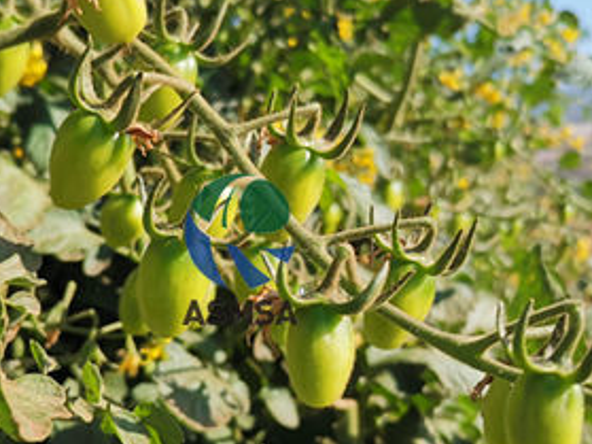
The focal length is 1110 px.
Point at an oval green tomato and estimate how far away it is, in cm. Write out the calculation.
Pixel: (321, 355)
Edge pixels: (317, 406), (323, 304)
Span in the image = sqrt((323 - 317)**2 + (406 - 304)**2) = 102 px
Real span ~ 3.0 cm
Distance = focal length * real span / span in the image = 1110 * 3.0 / 102 = 32.6 cm
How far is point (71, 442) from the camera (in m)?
0.520
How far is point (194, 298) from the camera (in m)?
0.350
